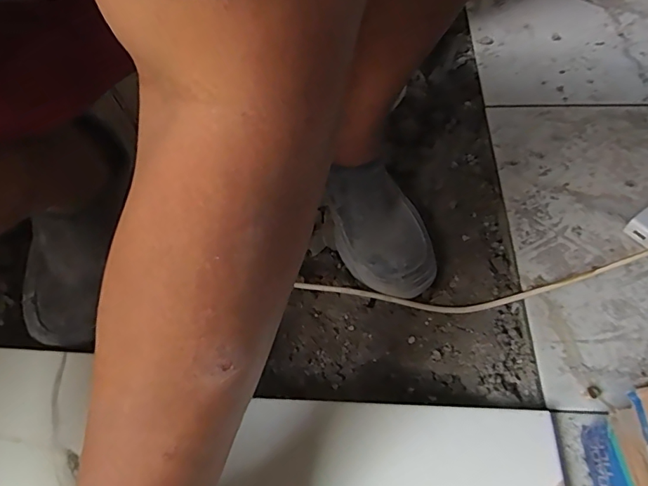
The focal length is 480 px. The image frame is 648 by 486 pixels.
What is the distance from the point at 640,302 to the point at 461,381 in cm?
19.2

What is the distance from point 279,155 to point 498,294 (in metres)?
0.399

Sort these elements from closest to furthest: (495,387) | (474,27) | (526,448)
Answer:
1. (526,448)
2. (495,387)
3. (474,27)

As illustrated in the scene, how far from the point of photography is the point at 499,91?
65.6 centimetres

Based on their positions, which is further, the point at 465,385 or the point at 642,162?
the point at 642,162

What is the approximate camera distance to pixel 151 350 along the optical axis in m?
0.178

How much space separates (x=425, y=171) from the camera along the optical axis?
0.623m

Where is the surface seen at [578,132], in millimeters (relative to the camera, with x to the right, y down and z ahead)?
(323, -141, 606)

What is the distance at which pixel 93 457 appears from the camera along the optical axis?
22.5cm

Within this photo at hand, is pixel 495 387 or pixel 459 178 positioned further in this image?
pixel 459 178

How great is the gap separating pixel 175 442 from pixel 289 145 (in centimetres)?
13.8

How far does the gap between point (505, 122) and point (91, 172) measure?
0.501 meters

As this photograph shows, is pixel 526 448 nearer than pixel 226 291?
No

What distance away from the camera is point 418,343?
0.483 m

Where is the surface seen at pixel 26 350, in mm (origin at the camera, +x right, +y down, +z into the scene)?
(-281, 102, 454)

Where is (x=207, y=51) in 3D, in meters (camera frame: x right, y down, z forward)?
(-0.032, -0.052, 0.131)

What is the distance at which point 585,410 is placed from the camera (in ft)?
1.339

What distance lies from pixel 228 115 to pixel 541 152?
0.545 metres

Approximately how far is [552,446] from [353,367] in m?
0.187

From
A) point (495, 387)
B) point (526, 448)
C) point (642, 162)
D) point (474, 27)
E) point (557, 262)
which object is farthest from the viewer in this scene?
point (474, 27)

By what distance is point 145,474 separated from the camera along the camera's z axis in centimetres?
21.0

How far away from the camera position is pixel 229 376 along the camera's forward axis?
19.0 cm

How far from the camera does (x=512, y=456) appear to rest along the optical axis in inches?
14.76
